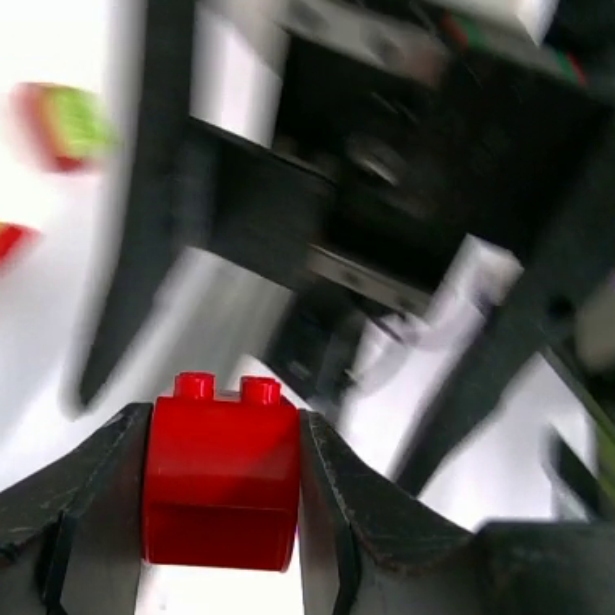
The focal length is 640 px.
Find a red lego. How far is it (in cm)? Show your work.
Position in the image: (220, 475)
Opposite edges: (216, 566), (225, 398)
Apparent span = √((225 - 216)² + (566 - 398)²) = 168 px
True span ≈ 3.6 cm
Distance from the camera = focal length · true span / apparent span = 640 · 3.6 / 168 = 13.7 cm
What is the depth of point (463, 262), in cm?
19.5
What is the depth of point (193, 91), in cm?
16.6
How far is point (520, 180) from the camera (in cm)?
16.3
